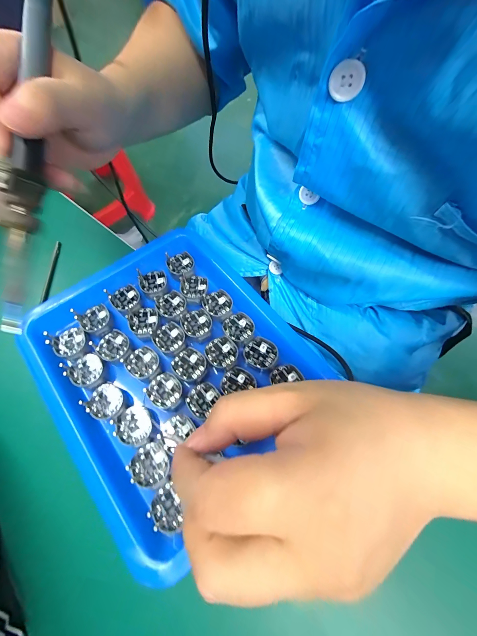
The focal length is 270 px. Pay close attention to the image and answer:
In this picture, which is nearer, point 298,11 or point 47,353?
point 298,11

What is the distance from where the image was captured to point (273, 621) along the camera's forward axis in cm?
45.3

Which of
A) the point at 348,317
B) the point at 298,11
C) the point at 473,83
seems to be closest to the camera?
the point at 473,83

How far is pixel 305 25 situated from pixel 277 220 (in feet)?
0.410

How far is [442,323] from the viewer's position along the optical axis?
1.016 ft

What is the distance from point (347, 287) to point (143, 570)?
0.861 ft

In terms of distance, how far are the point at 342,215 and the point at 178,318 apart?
0.179m

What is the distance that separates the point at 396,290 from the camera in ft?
0.825

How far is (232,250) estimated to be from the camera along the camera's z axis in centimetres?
38.6

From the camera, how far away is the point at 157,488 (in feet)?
0.600

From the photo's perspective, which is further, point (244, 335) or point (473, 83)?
point (244, 335)

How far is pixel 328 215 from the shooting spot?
0.835 feet

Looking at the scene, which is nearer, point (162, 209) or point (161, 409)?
point (161, 409)

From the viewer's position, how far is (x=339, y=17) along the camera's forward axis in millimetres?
142

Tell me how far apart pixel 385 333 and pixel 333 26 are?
244 mm

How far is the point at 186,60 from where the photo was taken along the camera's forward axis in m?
0.296

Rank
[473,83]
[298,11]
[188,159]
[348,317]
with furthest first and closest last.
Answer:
[188,159], [348,317], [298,11], [473,83]

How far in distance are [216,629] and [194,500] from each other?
0.577 m

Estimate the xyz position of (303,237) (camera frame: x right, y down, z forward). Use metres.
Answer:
(0.060, -0.074, 0.249)

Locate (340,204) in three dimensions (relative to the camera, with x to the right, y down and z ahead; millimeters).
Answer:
(83, -93, 220)

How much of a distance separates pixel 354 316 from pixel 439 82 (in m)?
0.203

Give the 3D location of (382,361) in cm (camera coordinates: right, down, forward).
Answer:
(15.2, 4.6, 28.6)

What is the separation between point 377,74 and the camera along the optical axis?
0.498ft
